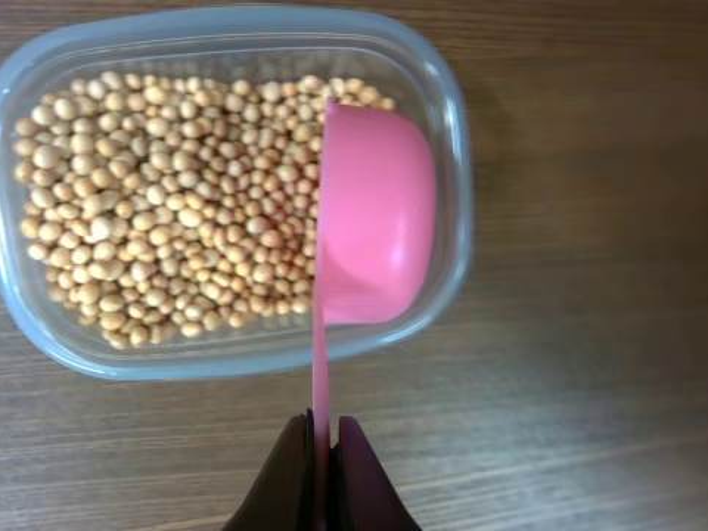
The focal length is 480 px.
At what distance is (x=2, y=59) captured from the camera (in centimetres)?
19.8

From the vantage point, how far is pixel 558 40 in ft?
0.826

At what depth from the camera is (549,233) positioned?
0.864ft

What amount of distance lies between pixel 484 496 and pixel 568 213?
164 mm

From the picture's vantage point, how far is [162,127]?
165mm

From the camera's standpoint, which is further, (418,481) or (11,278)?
(418,481)

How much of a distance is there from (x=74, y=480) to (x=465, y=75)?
0.915 ft

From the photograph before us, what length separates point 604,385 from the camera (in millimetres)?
282

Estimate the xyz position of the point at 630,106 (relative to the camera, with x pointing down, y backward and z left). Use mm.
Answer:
(-85, -265, -148)

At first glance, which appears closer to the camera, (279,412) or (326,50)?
(326,50)

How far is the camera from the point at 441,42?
0.784ft

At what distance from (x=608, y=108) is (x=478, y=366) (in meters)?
0.154

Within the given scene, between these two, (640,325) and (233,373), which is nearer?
(233,373)

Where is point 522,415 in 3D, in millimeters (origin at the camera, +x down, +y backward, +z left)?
(84, -273, -94)

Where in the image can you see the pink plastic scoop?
(372,208)

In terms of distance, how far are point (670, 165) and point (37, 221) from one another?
0.307m

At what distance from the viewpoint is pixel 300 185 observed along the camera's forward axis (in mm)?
190

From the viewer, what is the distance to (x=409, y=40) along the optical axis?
0.162 metres
